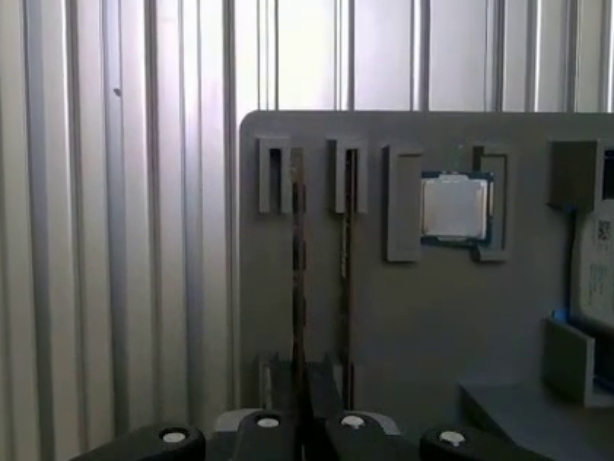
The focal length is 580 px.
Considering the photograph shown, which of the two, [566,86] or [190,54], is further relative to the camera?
[566,86]

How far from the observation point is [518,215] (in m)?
0.307

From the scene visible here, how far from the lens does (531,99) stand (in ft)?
1.013

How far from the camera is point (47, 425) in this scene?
30.0 cm

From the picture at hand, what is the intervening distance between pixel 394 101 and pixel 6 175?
203 mm

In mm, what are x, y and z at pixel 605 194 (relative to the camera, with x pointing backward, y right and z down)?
(-280, 139, -17)

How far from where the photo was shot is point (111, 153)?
0.940 feet

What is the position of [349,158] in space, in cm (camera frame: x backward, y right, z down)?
(-27.3, 2.0, -3.4)

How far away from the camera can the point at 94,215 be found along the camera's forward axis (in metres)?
0.288

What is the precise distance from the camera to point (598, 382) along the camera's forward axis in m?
0.288

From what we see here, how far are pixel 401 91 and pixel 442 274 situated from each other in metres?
0.097

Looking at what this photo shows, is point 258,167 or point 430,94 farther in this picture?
point 430,94

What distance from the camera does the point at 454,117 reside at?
297 mm

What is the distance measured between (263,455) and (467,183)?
21.8 centimetres

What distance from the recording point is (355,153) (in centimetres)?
27.0

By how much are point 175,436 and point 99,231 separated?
0.671 ft

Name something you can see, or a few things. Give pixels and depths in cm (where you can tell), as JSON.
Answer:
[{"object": "ram", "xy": [298, 282]}, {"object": "grey holder", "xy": [416, 340], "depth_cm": 30.9}, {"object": "processor chip", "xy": [458, 207], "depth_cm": 29.3}]
